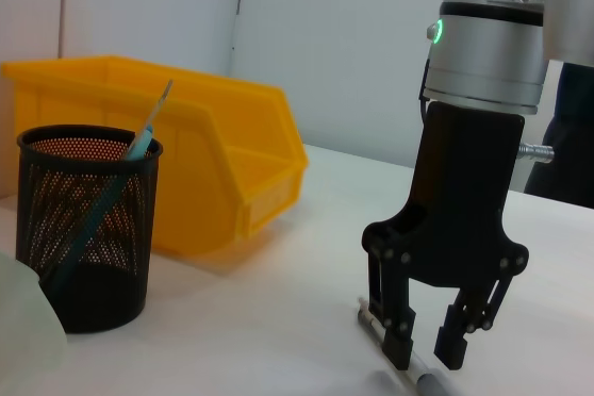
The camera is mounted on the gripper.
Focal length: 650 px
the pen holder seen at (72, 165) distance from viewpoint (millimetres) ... 346
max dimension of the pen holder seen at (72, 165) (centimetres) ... 13.0
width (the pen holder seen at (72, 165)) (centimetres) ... 7.6
